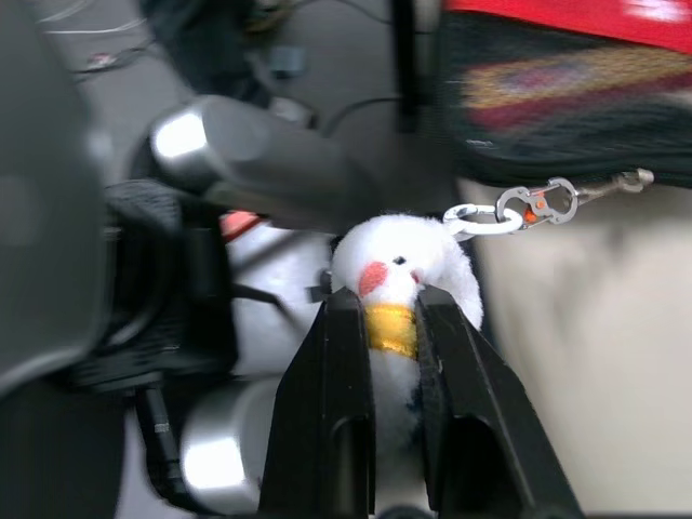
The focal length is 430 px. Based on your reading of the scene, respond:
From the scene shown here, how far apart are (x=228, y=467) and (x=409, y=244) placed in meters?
0.232

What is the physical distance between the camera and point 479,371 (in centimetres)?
6.9

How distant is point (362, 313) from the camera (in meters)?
0.085

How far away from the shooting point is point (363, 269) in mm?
95

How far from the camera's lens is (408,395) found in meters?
0.077

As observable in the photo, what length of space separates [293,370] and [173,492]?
0.270 meters

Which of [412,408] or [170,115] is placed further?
[170,115]

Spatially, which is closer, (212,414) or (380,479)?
(380,479)

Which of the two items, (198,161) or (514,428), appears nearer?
(514,428)

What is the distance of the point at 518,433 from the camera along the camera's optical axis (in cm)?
6.1

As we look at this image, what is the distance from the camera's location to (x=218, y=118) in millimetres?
318

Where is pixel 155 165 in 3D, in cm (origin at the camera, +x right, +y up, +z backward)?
(-13.4, 6.6, -31.8)

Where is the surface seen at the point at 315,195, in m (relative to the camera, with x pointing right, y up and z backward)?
(-0.020, 0.055, -0.400)

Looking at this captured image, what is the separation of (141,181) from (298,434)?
11.62 inches

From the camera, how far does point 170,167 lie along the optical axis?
31.2 centimetres

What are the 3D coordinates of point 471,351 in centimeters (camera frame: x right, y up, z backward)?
(2.3, -1.7, -7.3)

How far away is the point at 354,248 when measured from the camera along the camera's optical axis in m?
0.101

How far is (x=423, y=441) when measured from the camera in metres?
0.073

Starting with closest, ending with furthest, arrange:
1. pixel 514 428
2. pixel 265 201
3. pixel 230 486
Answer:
pixel 514 428
pixel 230 486
pixel 265 201

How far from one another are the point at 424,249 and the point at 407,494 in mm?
50

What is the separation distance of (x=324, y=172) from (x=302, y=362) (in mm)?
340

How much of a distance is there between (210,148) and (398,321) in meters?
0.260

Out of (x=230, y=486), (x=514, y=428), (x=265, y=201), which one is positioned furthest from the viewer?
(x=265, y=201)
